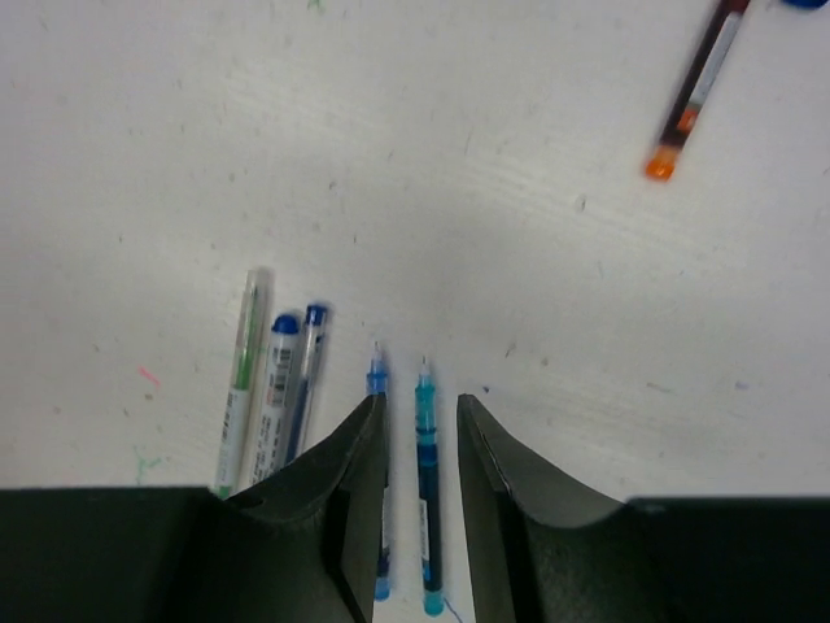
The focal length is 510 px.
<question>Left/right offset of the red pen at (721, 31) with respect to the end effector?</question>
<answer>106 mm right</answer>
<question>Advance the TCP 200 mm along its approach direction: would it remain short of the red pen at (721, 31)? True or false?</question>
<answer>False</answer>
